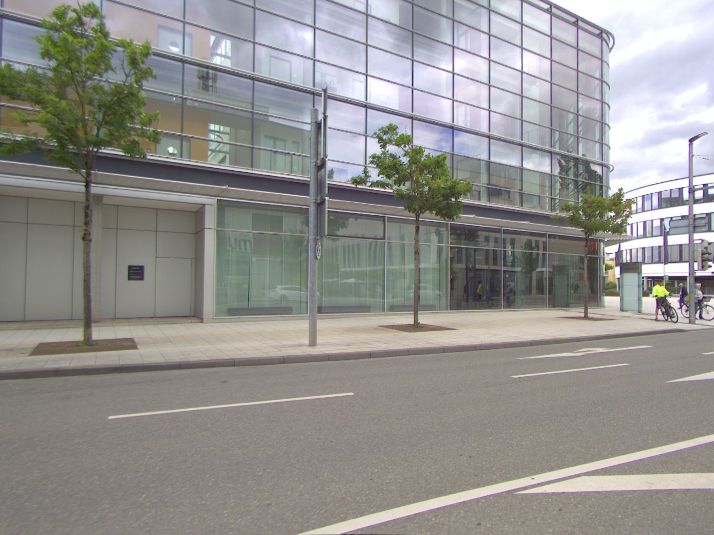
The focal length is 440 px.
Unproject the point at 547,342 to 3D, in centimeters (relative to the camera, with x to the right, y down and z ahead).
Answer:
(520, 196, 1193)

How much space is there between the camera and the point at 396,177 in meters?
15.6

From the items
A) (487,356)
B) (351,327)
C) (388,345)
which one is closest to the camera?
(487,356)

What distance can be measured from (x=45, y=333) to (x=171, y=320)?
3678 millimetres

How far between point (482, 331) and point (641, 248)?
2504 inches

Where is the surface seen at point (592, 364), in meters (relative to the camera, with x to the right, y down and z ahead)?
(4.45, 1.76, 8.26)

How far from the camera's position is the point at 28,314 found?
14272 mm

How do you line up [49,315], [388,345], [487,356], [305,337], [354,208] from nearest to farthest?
[487,356], [388,345], [305,337], [49,315], [354,208]

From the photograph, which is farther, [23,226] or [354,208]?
[354,208]

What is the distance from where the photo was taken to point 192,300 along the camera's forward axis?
16.7 metres

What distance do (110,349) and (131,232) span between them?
791 cm

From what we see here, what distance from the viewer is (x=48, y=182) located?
42.9 feet

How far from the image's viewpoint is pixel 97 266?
1458 centimetres

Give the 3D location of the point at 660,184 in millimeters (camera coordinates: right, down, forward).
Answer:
(42108, -11102, 60931)

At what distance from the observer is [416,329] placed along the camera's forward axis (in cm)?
1311

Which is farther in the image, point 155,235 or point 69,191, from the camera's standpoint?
point 155,235

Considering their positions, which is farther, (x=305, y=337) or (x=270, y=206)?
(x=270, y=206)

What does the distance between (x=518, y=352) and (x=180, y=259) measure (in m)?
12.5

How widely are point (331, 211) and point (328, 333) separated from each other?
302 inches

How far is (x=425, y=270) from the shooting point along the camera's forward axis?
68.2ft

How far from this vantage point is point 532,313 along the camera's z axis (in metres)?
19.2

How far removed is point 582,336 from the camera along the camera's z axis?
1306 centimetres

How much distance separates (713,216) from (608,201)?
50.7 meters
